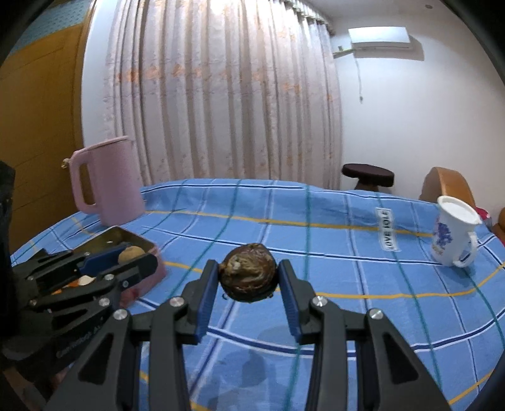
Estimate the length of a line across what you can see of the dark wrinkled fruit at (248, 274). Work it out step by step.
Physical size ≈ 3.7 cm
Edges: (239, 246), (257, 301)
Size in pixels = √((257 − 239)² + (301 − 246)²) = 58 px
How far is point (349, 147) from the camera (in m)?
2.153
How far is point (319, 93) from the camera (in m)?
1.712
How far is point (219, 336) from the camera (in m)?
0.162
